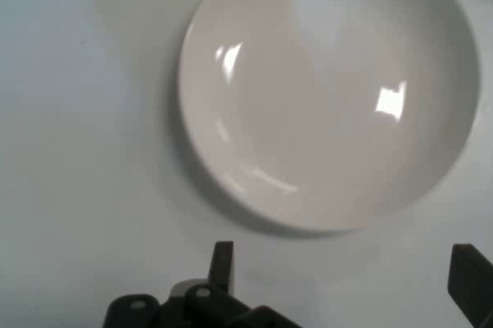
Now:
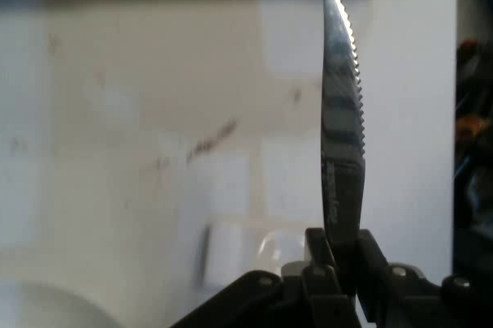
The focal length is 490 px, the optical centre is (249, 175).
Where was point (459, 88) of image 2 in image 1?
out of view
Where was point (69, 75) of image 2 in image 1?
out of view
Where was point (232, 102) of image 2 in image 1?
out of view
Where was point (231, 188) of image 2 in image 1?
out of view
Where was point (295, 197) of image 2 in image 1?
out of view
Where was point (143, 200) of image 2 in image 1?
out of view
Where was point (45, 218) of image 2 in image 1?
out of view
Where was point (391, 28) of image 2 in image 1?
out of view
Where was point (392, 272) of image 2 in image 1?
on the gripper
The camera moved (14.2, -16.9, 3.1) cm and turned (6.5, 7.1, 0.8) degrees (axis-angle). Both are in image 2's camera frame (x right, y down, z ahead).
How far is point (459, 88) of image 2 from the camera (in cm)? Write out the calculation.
Match in image 1: out of view, so can't triangulate
Depth by eye ≈ 71.0 cm
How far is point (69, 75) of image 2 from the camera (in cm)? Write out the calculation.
Match in image 1: out of view, so can't triangulate
Depth by eye ≈ 34.7 cm
